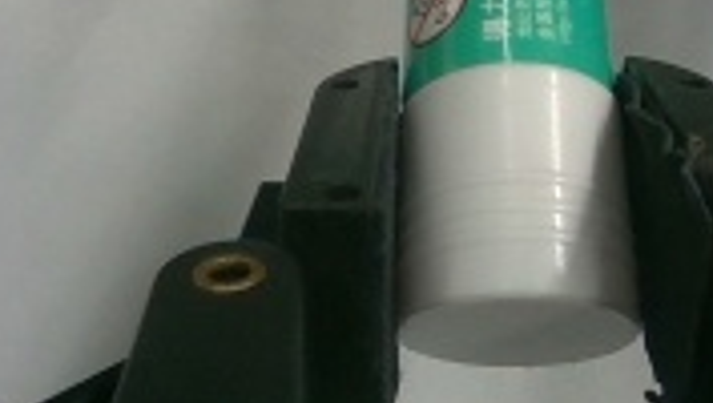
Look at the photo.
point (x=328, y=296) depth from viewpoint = 7 centimetres
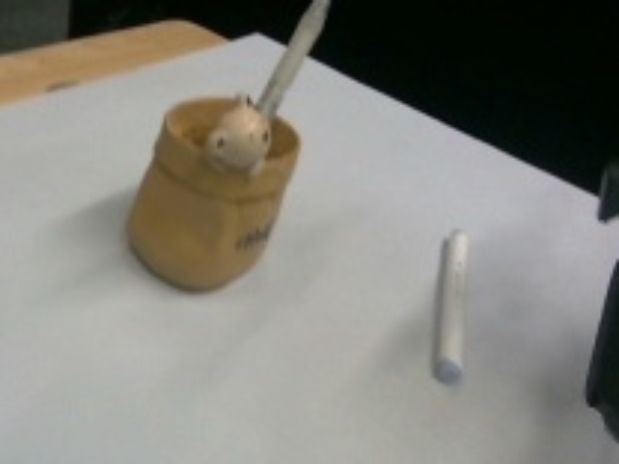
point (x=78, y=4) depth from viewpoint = 155 centimetres
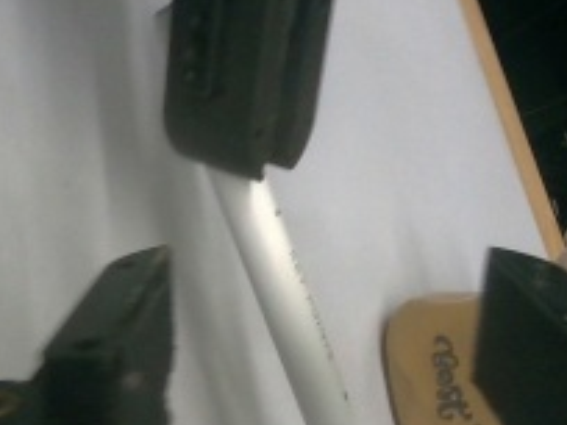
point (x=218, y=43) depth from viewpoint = 12 centimetres
